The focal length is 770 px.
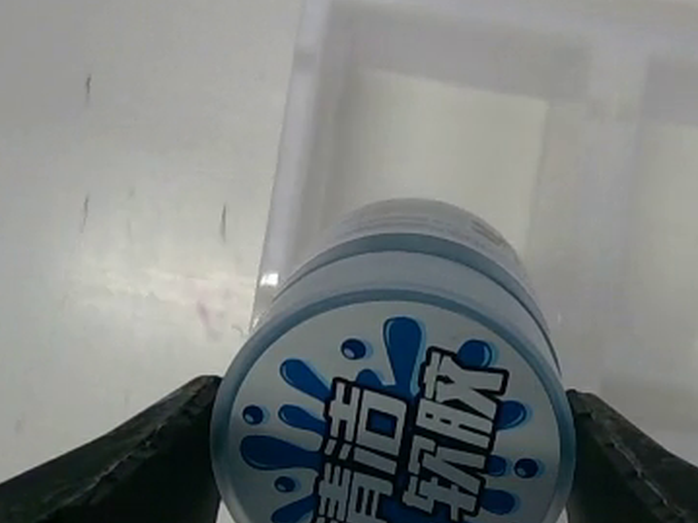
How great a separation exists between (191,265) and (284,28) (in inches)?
4.67

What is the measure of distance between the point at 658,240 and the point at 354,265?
265 millimetres

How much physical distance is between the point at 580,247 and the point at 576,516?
168 mm

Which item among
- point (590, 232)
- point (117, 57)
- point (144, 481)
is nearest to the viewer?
point (144, 481)

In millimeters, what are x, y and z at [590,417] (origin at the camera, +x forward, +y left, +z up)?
(120, -39, -25)

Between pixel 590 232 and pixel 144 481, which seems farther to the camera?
pixel 590 232

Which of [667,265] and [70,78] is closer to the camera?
[667,265]

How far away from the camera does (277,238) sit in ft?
0.938

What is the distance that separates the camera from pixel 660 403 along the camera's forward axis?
1.134 feet

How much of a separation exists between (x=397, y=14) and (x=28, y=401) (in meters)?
0.240

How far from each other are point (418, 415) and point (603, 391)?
0.824 ft

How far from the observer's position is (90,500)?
0.089m

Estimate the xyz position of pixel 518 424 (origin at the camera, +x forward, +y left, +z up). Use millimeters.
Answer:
(122, -28, -27)

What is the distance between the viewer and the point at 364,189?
14.19 inches

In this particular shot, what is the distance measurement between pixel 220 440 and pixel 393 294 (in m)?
0.040

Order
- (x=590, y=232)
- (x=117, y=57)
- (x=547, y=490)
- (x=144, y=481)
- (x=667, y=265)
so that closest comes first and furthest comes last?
(x=144, y=481)
(x=547, y=490)
(x=590, y=232)
(x=667, y=265)
(x=117, y=57)

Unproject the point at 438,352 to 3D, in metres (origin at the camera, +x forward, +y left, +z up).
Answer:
(0.120, -0.014, -0.015)

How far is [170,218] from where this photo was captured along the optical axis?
1.201ft

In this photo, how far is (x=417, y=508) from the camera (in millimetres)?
129

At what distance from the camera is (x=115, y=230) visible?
36.7cm

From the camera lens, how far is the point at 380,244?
0.447 feet

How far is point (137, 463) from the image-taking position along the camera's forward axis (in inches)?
4.06

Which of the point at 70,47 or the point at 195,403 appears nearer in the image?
the point at 195,403
